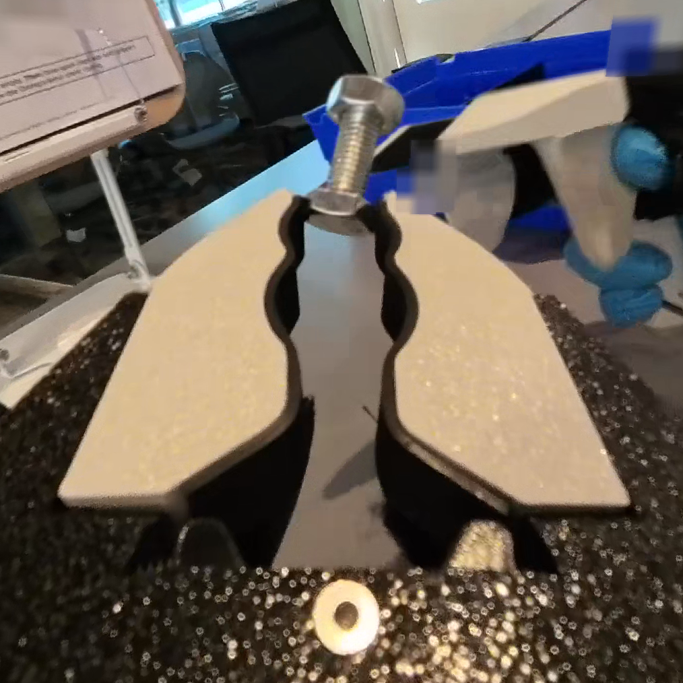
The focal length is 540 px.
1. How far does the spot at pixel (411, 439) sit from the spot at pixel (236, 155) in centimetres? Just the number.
377.1
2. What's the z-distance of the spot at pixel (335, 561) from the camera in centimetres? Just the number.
23.7
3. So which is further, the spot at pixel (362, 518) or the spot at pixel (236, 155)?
spot at pixel (236, 155)
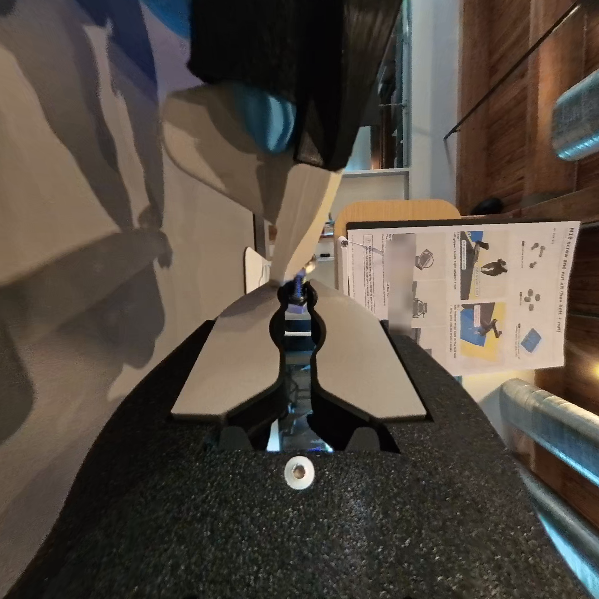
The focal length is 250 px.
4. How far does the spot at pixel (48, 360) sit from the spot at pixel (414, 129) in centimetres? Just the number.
469.5
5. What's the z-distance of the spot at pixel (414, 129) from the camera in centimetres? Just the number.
365.3
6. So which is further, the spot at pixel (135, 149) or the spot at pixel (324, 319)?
spot at pixel (135, 149)
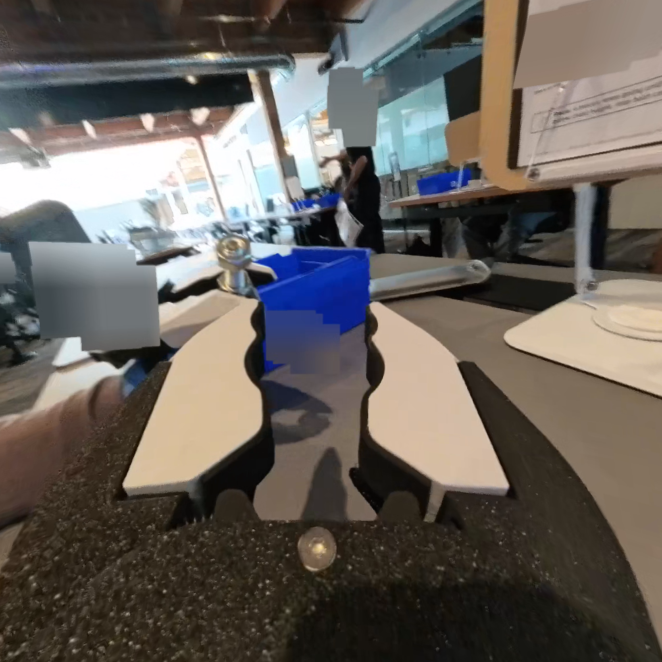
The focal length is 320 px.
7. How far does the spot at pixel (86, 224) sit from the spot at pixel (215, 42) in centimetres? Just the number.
317.2
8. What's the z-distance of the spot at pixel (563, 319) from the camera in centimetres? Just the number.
36.5
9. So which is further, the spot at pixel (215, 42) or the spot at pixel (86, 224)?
spot at pixel (86, 224)
